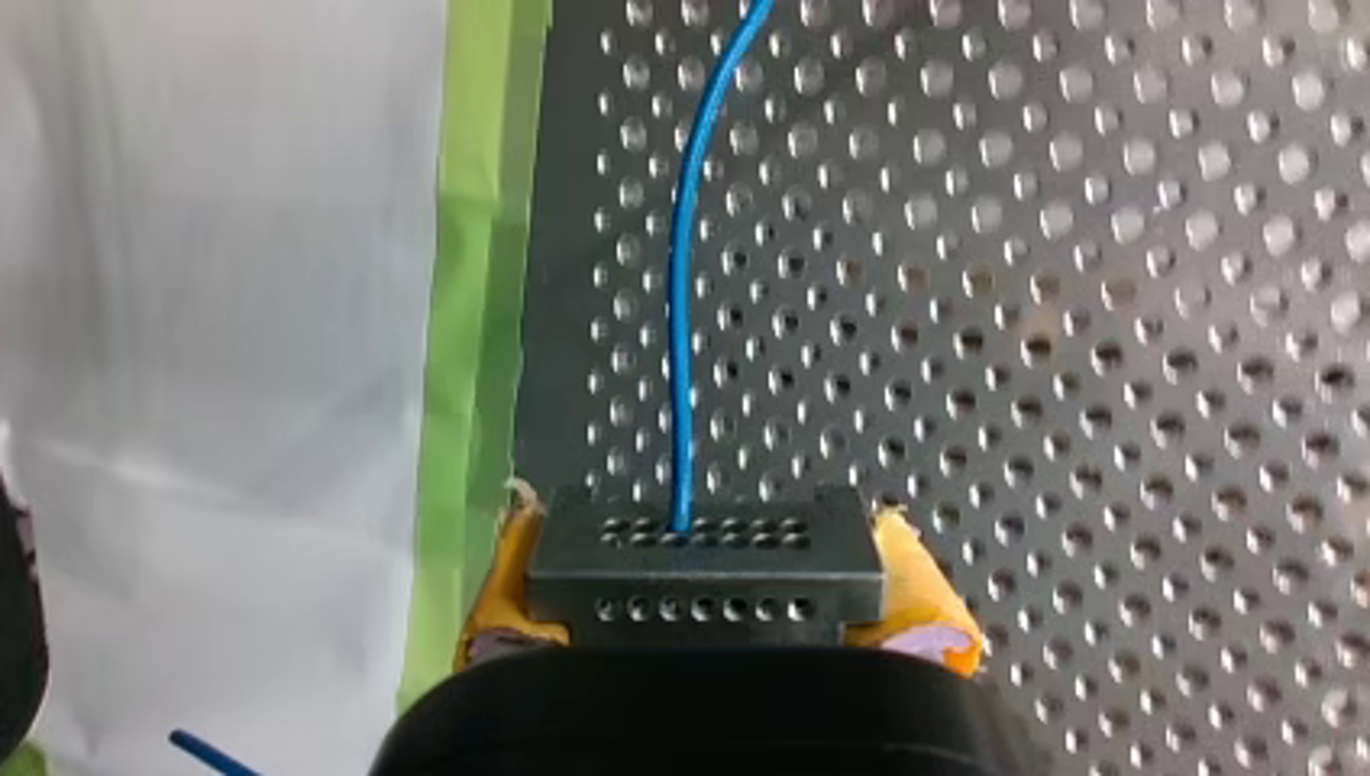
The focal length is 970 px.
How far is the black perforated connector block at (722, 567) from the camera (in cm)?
10.8
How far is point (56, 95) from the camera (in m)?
0.445
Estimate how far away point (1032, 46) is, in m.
0.286
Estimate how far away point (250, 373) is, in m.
0.436
